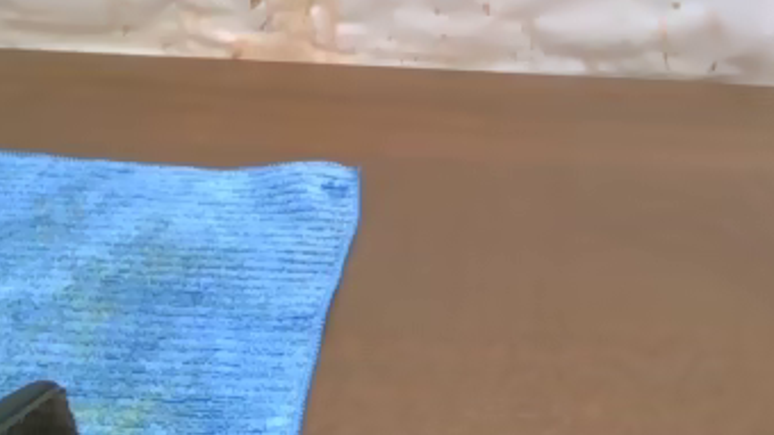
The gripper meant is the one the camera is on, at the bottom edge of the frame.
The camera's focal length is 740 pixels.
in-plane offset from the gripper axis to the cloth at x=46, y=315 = left 0.190 metres / down 0.151 metres
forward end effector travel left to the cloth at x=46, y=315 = 0.198 metres
